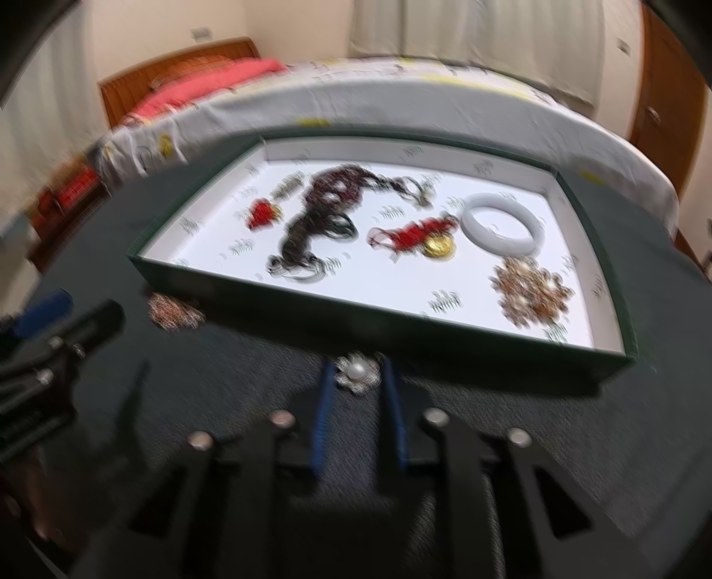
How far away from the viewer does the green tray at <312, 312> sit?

122mm.

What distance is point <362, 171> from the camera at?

221mm.

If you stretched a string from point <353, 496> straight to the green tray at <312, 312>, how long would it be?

84mm.

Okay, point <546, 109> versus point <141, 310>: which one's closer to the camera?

Point <141, 310>.

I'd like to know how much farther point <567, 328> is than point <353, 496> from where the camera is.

38mm.

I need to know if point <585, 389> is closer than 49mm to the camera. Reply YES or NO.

NO.

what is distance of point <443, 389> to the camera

119mm.

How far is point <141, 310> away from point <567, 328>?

295mm.

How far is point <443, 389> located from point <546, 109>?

506mm.

